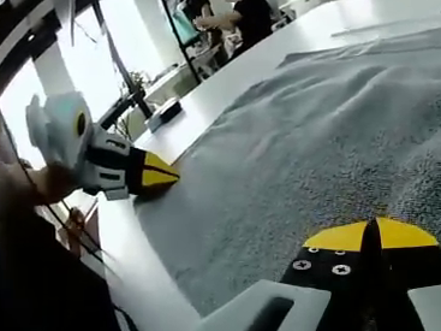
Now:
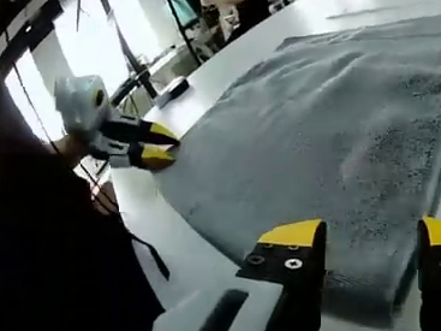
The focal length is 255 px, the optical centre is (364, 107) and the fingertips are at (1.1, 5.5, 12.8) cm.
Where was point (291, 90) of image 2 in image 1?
[298, 114]
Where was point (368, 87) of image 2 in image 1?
[397, 107]
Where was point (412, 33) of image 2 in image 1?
[438, 44]
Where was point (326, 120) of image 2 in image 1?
[345, 150]
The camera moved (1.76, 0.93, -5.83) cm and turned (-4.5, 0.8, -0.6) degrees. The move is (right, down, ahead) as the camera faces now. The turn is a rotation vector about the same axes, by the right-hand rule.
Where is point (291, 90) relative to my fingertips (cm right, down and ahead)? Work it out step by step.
Match in image 1: (298, 114)
Lens distortion: small
Corrected for the turn = (298, 114) rotated by (4.5, -0.8, 0.6) degrees = (294, 93)
Shift in x = 294 - 291 = 3 px, too small to triangulate
Estimated depth ~ 30.2 cm
Right of the camera ~ -8.9 cm
Down from the camera ~ -2.1 cm
Offset = (right, down, depth) - fingertips = (-8.9, -2.1, 30.2) - (1.1, 5.5, 12.8) = (-10.0, -7.6, 17.4) cm
Would closing now pinch that exact spot? no
